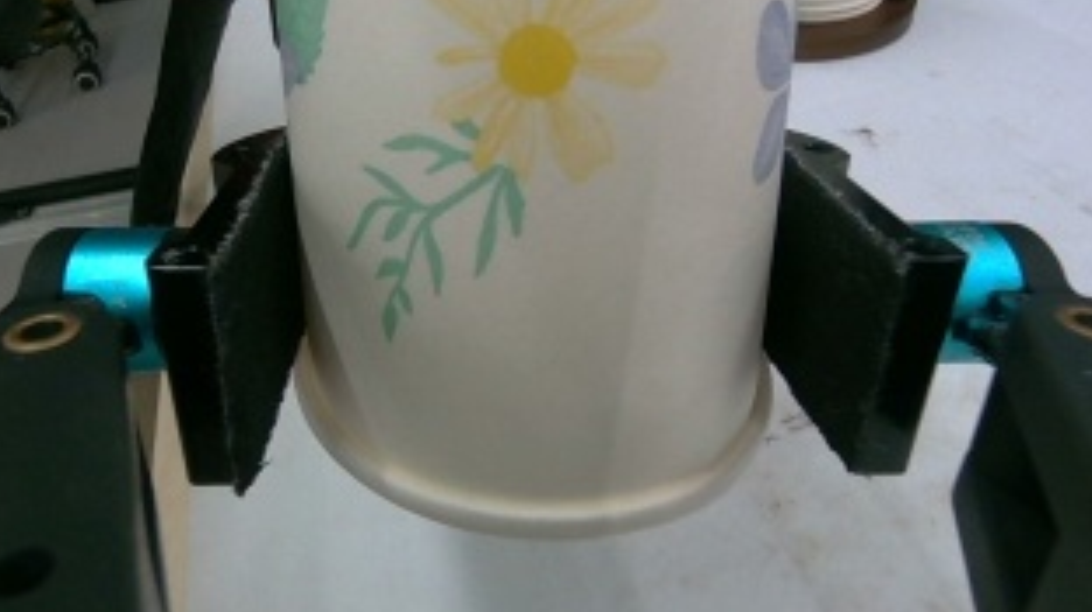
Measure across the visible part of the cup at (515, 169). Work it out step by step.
Physical size ≈ 5.7 cm
Edge pixels: (292, 169), (778, 169)
Apparent size = 778 − 292 = 486 px
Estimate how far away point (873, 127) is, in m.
0.30
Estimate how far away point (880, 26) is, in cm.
33.7
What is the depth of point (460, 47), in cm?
7.5
